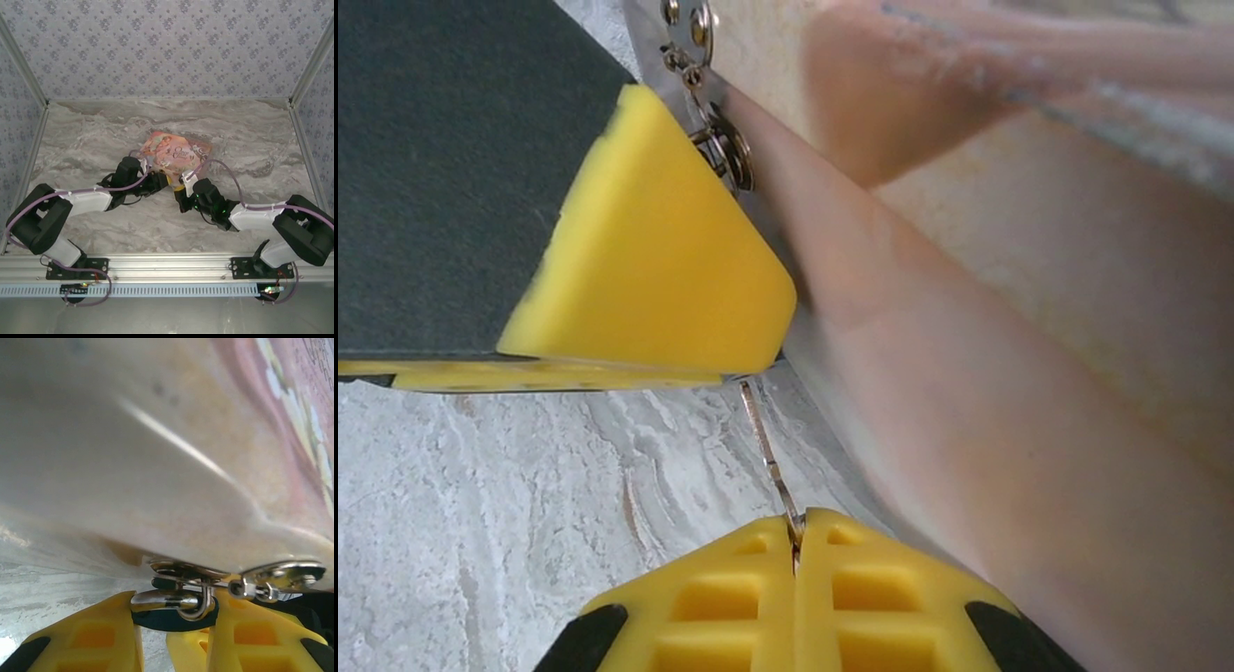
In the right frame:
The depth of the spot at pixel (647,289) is 0.07 m.
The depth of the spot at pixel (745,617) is 0.07 m.
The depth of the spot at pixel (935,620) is 0.06 m.
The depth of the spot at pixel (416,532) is 0.19 m.
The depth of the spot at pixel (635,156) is 0.06 m.
